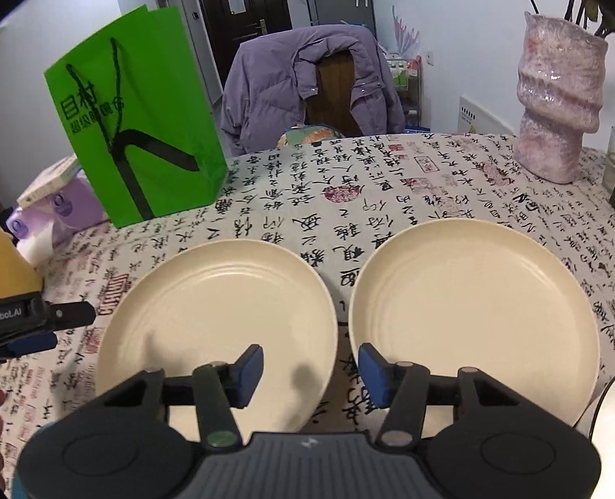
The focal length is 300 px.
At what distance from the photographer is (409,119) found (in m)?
1.711

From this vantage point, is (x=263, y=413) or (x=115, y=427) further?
(x=263, y=413)

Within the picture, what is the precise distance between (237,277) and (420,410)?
22.5 cm

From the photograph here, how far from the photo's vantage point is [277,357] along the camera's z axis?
0.671ft

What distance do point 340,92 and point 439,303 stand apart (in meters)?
0.855

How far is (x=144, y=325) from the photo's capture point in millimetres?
242

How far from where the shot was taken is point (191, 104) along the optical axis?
318 mm

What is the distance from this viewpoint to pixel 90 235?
1.288 ft

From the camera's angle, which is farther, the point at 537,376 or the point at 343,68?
the point at 343,68

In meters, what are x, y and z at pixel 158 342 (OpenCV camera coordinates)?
(-0.130, 0.078, 0.228)

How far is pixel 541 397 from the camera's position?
14.0 centimetres

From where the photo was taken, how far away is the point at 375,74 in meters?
0.808

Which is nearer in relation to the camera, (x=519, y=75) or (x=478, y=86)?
(x=519, y=75)

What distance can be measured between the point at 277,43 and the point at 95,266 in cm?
85.7

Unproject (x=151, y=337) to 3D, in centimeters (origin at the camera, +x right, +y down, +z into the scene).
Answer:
(-14.1, 7.6, 23.3)

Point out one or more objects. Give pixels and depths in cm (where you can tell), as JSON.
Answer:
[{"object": "pink vase", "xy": [558, 105]}, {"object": "green bag", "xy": [138, 117], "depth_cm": 28.2}]

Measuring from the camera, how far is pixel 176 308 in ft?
0.823

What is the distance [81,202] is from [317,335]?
0.428m
